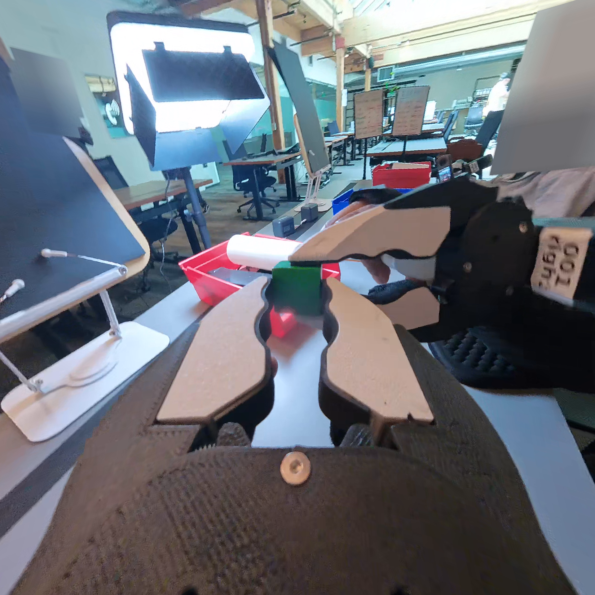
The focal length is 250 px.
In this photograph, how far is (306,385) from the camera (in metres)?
0.381

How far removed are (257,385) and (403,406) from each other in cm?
4.0

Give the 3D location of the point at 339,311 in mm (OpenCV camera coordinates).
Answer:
(17, 6, 101)

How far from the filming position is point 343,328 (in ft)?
0.301

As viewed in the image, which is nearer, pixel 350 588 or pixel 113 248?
pixel 350 588

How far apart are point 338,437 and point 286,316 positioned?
20.3cm

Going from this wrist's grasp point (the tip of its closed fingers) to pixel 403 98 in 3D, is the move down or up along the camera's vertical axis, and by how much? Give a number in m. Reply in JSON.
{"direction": "up", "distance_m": 1.572}

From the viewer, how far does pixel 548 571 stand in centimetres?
4.1

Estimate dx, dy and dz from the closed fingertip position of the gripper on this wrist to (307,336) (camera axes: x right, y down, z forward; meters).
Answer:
(0.020, 0.082, 0.328)

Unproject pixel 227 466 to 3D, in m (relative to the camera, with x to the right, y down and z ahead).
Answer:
(-0.014, 0.034, 0.050)

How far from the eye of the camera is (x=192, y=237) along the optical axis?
8.157 ft

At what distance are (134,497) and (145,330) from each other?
56.4 cm

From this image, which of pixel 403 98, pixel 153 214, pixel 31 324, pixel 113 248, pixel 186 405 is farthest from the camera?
pixel 403 98

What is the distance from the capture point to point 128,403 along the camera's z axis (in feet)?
0.215

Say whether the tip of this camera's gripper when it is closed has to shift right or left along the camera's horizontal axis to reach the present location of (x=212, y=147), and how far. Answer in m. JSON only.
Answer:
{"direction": "left", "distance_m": 0.220}

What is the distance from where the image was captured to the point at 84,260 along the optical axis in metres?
0.383

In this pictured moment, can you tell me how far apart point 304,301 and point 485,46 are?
24.394ft

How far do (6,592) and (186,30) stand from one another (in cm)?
67.5

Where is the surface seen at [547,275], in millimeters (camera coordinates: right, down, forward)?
(147, -13, 147)

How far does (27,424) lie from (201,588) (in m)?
0.528

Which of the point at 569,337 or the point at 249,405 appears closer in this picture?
the point at 249,405

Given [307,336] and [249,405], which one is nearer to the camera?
[249,405]

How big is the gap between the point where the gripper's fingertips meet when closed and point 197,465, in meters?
0.105

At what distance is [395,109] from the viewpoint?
203.6 centimetres

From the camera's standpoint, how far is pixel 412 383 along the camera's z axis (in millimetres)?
72

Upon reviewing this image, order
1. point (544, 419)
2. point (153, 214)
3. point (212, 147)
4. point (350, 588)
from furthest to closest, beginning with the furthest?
point (153, 214)
point (212, 147)
point (544, 419)
point (350, 588)

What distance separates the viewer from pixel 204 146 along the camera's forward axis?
2.091ft
